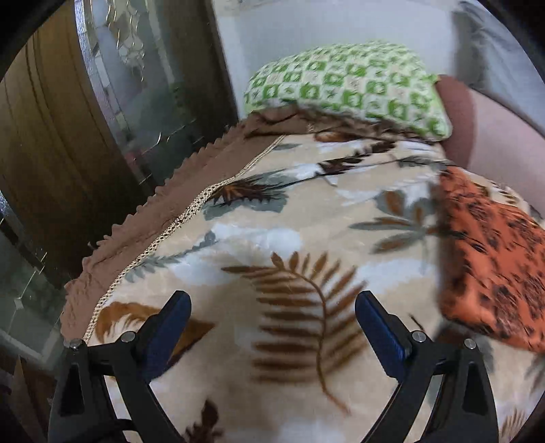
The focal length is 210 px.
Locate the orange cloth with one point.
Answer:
(494,259)

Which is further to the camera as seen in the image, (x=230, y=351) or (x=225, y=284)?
(x=225, y=284)

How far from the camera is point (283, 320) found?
0.183m

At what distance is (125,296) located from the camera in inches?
8.28

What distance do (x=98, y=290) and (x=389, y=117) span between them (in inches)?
23.76

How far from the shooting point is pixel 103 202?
0.528 meters

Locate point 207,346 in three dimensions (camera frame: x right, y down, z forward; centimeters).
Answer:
(-6.0, 10.6, 17.1)

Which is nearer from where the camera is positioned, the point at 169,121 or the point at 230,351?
the point at 230,351

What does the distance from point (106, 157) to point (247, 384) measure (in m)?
0.731

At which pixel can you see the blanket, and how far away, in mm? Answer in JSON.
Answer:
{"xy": [290, 239], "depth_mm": 249}

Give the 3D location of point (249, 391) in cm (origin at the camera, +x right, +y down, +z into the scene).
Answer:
(-1.9, 13.2, 13.9)

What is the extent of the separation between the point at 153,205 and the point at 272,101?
35.6cm

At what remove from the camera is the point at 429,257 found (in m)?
0.200

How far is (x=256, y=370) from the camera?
15.2cm

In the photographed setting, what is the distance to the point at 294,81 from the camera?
0.386 m

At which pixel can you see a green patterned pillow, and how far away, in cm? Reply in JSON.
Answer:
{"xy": [347, 85], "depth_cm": 34.1}

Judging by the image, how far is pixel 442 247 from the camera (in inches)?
8.07

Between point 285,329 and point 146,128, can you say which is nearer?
point 285,329

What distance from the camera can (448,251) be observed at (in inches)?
7.83

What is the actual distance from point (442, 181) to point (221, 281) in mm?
348
